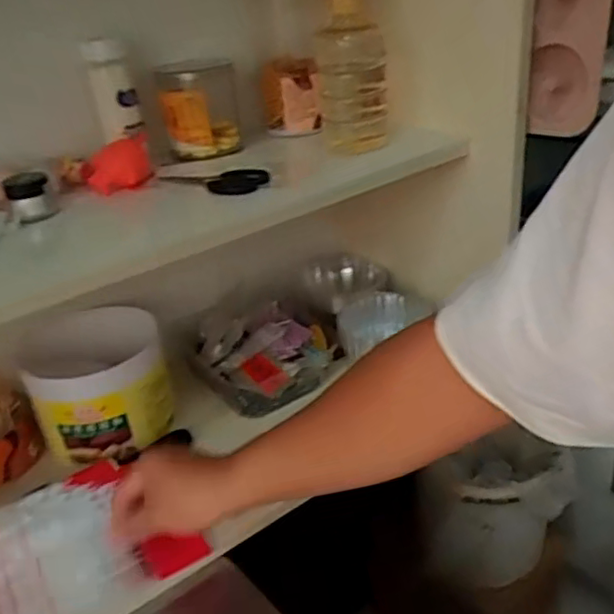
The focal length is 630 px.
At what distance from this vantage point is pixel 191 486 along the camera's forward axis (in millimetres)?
461

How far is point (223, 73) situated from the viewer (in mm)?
645

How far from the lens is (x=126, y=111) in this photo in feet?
2.002

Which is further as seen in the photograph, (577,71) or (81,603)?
(577,71)

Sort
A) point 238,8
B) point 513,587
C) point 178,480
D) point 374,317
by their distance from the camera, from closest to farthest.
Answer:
point 178,480, point 238,8, point 374,317, point 513,587

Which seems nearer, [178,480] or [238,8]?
[178,480]

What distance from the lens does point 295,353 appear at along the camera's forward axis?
30.15 inches

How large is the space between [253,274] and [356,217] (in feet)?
0.525

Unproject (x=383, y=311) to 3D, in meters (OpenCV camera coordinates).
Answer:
(0.097, 0.006, 0.802)

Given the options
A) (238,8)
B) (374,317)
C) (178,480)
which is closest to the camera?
(178,480)

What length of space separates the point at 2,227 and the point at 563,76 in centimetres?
53.1

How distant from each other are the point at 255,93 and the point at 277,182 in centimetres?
16.3

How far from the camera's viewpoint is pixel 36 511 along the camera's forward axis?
1.842 feet

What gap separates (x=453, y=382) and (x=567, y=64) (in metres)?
0.374

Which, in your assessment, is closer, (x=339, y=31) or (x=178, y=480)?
(x=178, y=480)

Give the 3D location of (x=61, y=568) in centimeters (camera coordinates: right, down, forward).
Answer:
(-20.0, 21.4, 51.4)

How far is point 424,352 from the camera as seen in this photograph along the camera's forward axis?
406 mm

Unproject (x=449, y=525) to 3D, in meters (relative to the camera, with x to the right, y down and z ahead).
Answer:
(0.238, 0.365, 1.050)

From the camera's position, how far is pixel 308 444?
442mm

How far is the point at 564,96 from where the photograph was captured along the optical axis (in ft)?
2.016

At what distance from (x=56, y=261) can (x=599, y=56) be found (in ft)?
1.707

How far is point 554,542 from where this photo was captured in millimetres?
1163

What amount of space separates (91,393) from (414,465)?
0.337 m
